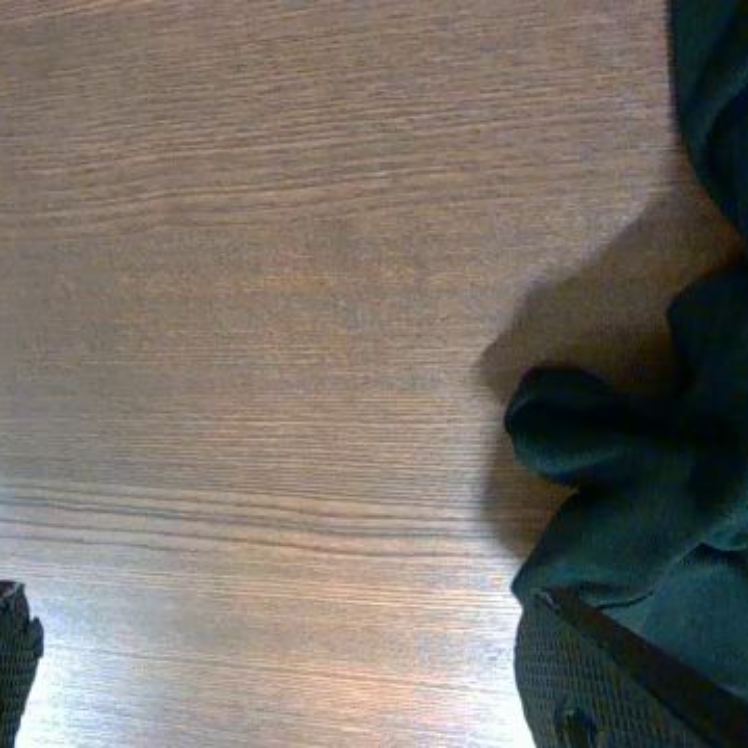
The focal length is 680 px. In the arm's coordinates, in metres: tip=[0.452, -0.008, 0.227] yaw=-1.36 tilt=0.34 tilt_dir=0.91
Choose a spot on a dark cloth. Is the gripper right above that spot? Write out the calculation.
Dark cloth: at (744, 532)
Going straight down, the gripper lands at: (386, 363)
Offset right in the picture ≈ 0.132 m
Offset up in the picture ≈ -0.044 m
Picture right, in the arm's axes = (cos(yaw), sin(yaw)) = (cos(-1.36), sin(-1.36)) = (0.209, -0.978)
Picture up, in the arm's axes = (-sin(yaw), cos(yaw)) = (0.978, 0.209)
Move = offset right * picture right + offset up * picture up = 0.132 * (0.209, -0.978) + (-0.044) * (0.978, 0.209) = (-0.015, -0.138) m
Target = tip + move = (0.452, -0.008) + (-0.015, -0.138) = (0.437, -0.146) m
Distance to move = sqrt((-0.015)^2 + (-0.138)^2) = 0.139 m
Lined up (within 0.02 m)? 0.139 >= 0.02, so no
